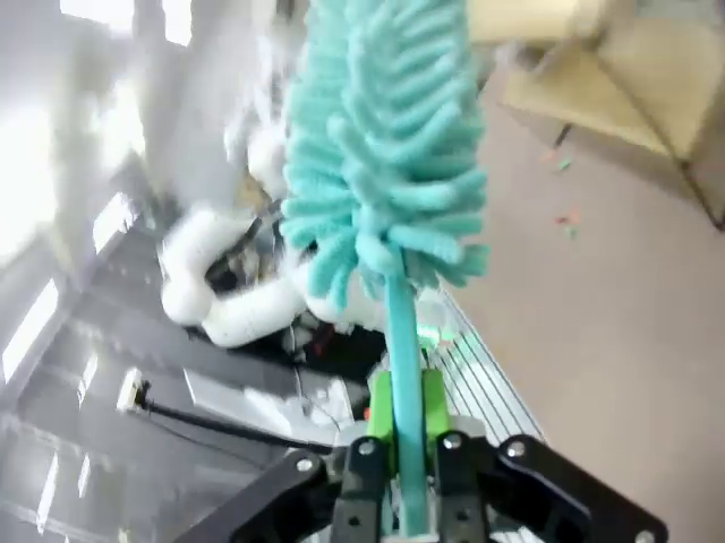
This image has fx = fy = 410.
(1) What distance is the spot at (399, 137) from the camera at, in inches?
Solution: 4.9 in
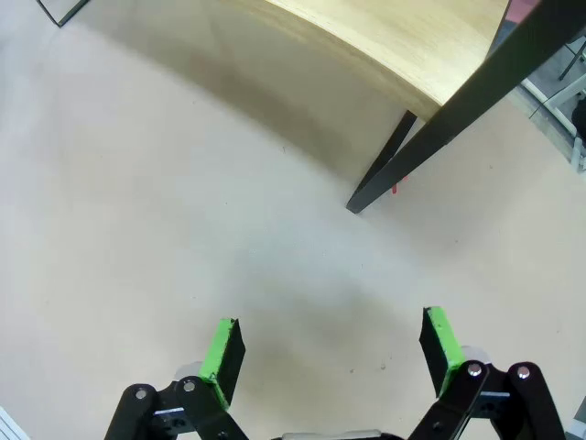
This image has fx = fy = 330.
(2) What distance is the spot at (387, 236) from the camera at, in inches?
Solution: 9.5 in
